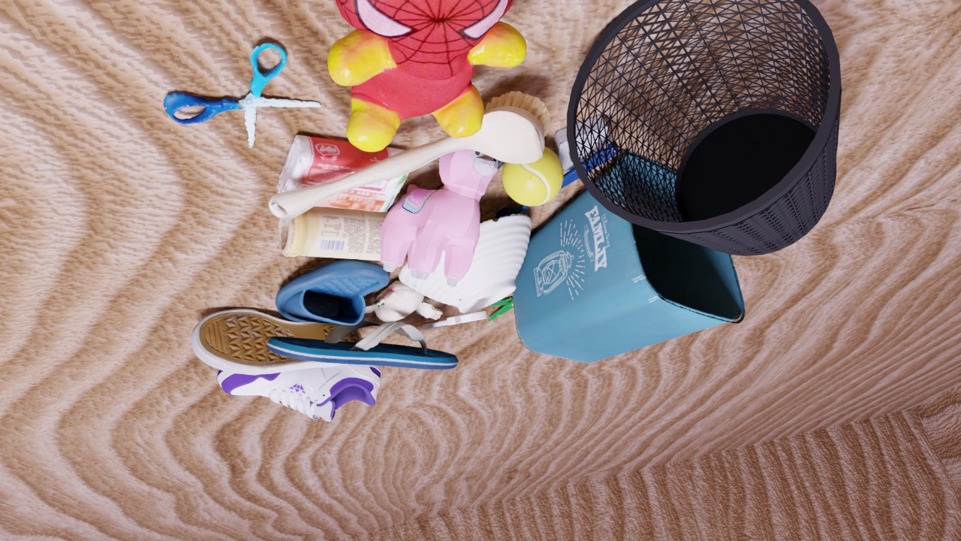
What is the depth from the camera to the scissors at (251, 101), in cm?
58.6
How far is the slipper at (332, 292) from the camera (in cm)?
84.7
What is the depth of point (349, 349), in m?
0.888
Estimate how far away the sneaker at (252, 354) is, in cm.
94.2
